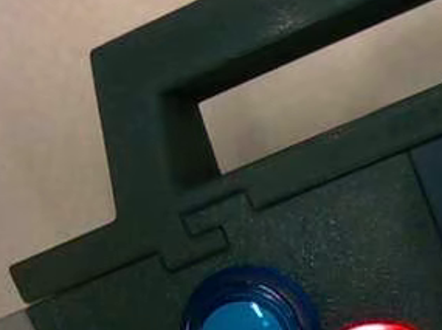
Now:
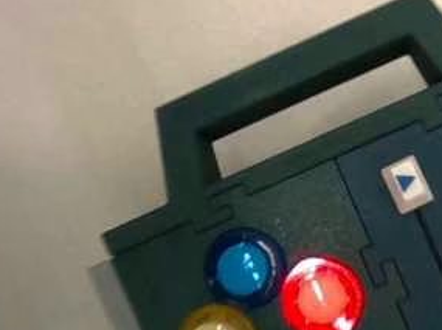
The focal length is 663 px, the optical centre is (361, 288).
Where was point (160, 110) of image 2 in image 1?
[98, 55]
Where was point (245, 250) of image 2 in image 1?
[249, 306]
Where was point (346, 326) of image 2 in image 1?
out of view
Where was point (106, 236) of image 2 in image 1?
[16, 269]
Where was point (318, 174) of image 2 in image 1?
[378, 178]
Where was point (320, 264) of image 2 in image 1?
out of view
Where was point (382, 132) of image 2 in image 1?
out of view
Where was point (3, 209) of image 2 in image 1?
out of view
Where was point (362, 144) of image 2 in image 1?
out of view
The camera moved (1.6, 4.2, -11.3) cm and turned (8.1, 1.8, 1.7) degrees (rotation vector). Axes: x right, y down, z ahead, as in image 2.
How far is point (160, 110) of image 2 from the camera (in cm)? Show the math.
In image 1: (98, 55)
Lens distortion: small
Without the rotation = (98, 55) rotated by (-8.1, -1.8, -1.7) degrees = (79, 162)
Disparity in x = 79 − 160 = -81 px
Pixels from centre = 79 − 361 = -282 px
Depth = (focal length × move right − pixels from centre × move ahead) ÷ disparity = (663 × 1.6 − (-282) × (-11.3)) ÷ (-81) = (1060.8 − 3186.6) ÷ (-81) = -2125.8 ÷ (-81) = 26.2 cm
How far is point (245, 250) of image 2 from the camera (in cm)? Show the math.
In image 1: (249, 306)
Lens distortion: small
Without the rotation = (249, 306) rotated by (-8.1, -1.8, -1.7) degrees = (228, 405)
Disparity in y = 405 − 250 = 155 px
Pixels from centre = 405 − 288 = 117 px
Depth = (focal length × move down − pixels from centre × move ahead) ÷ disparity = (663 × 4.2 − 117 × (-11.3)) ÷ 155 = (2784.6 − (-1322.1)) ÷ 155 = 4106.7 ÷ 155 = 26.5 cm
